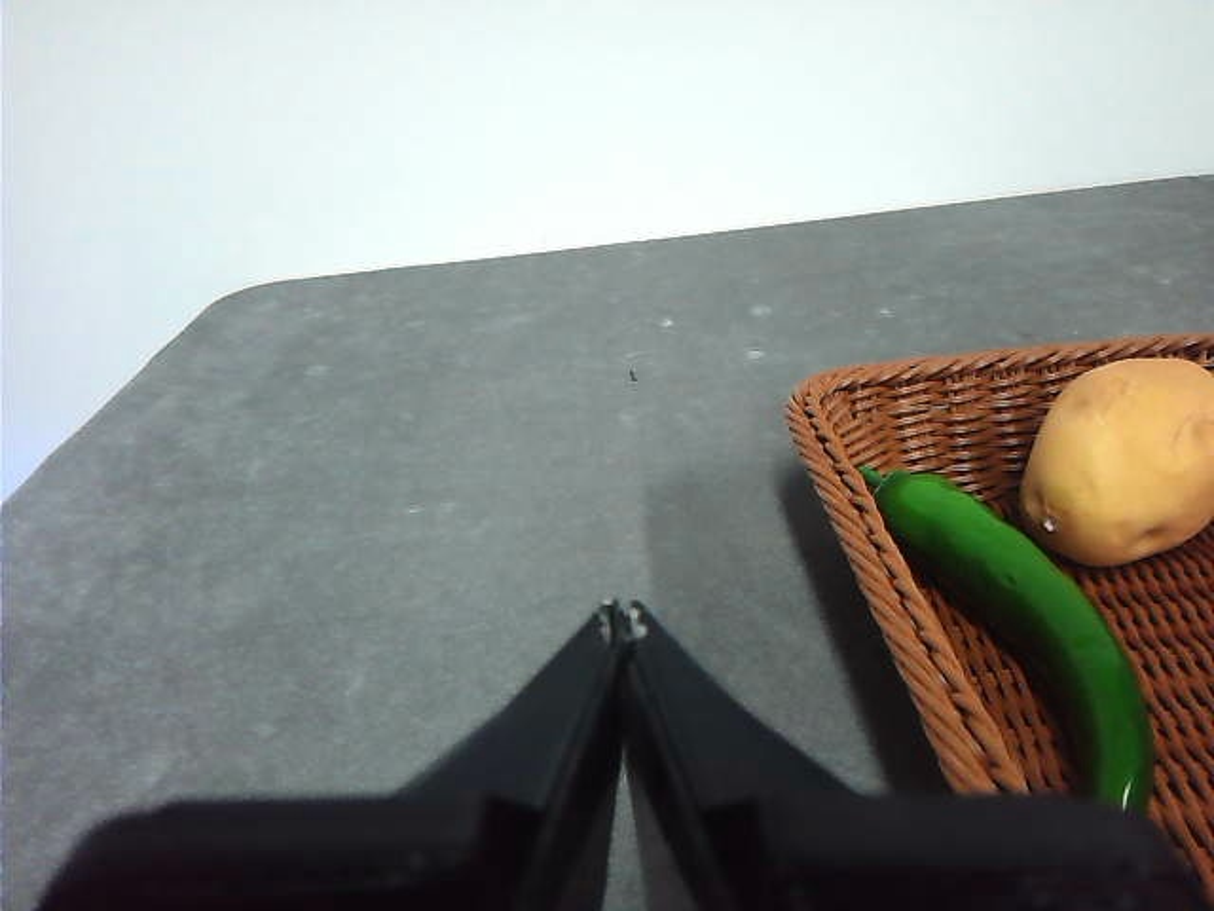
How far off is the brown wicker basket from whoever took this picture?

35.6 centimeters

